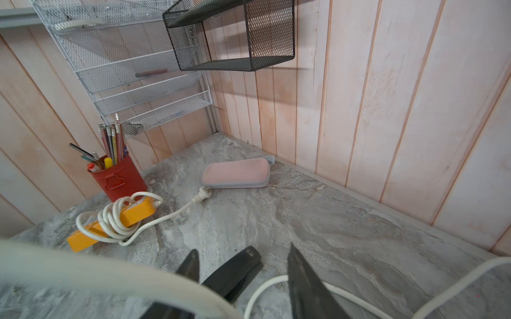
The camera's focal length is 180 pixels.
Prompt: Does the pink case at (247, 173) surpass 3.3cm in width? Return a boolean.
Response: true

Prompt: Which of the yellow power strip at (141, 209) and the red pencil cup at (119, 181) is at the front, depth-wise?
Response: the yellow power strip

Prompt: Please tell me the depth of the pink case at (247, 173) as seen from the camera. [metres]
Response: around 0.437m

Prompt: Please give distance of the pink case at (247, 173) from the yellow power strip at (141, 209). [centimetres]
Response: around 24.3cm

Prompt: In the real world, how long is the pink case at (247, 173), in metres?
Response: around 0.172m

